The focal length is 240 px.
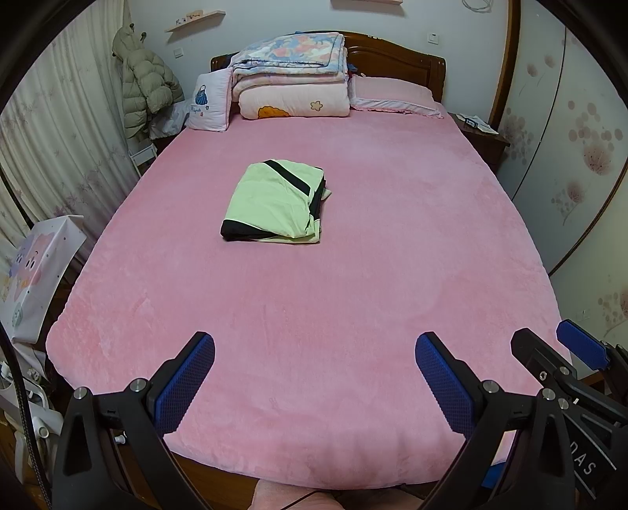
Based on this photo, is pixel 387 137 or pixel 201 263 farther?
pixel 387 137

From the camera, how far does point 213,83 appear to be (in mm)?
953

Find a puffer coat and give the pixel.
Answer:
(147, 86)

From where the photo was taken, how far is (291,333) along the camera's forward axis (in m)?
0.500

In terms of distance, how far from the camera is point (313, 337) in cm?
49.5

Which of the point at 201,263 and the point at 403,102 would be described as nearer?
the point at 201,263

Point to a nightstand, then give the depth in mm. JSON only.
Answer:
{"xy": [481, 135], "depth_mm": 1218}

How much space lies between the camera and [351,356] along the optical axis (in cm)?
46.8

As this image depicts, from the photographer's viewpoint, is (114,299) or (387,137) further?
(387,137)

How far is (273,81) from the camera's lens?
3.240ft

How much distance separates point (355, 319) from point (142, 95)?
184.3 cm

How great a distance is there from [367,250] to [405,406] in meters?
0.389

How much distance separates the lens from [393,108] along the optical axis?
1201 mm

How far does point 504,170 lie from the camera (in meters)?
1.409

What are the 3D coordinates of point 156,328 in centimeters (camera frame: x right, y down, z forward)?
(-38.8, 15.6, 50.2)

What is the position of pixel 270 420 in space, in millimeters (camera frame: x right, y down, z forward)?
(-81, 297, 397)

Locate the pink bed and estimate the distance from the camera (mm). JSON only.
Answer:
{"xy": [353, 275], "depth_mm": 578}

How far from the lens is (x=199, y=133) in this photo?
1131 mm

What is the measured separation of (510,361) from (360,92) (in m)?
1.566

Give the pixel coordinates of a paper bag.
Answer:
(35, 275)

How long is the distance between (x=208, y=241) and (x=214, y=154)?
1.807 ft
